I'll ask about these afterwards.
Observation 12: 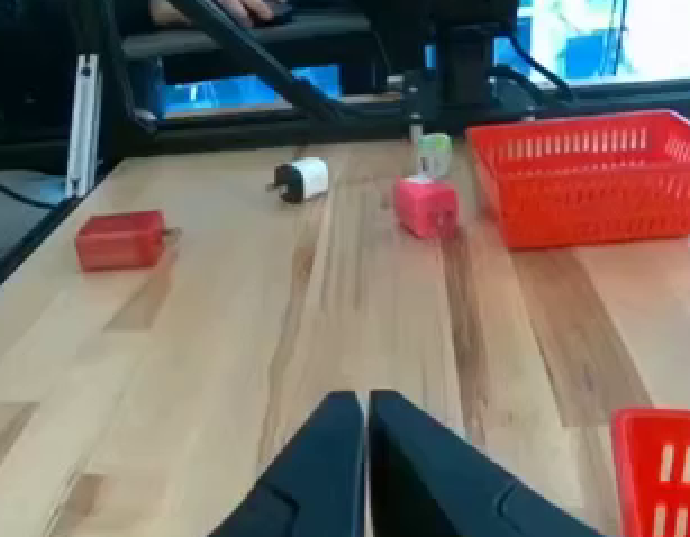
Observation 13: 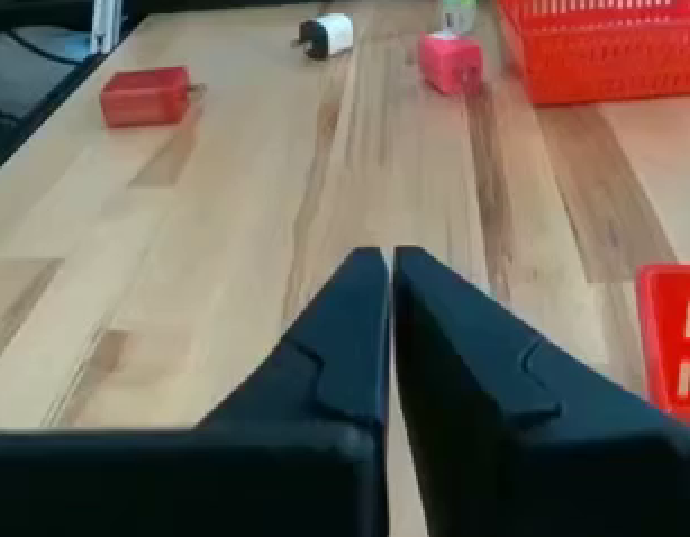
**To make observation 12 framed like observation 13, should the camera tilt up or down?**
down

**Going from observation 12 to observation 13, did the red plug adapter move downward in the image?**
no

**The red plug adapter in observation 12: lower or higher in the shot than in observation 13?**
lower

